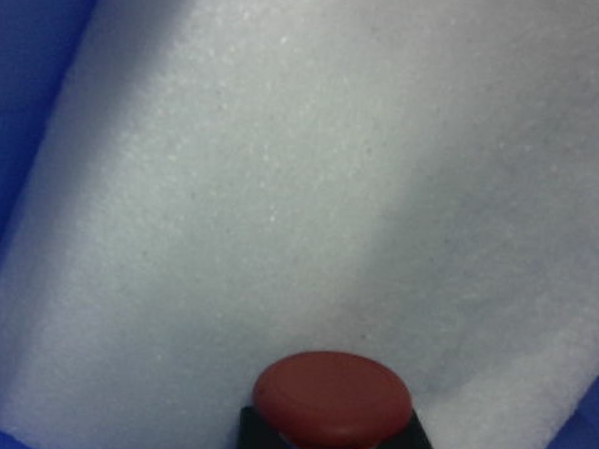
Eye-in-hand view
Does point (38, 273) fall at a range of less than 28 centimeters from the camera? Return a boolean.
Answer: true
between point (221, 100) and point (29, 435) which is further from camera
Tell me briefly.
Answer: Of point (221, 100) and point (29, 435), the more remote from the camera is point (29, 435).
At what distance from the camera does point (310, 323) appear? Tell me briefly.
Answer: Along the camera's viewing axis, point (310, 323) is 16.0 centimeters out.
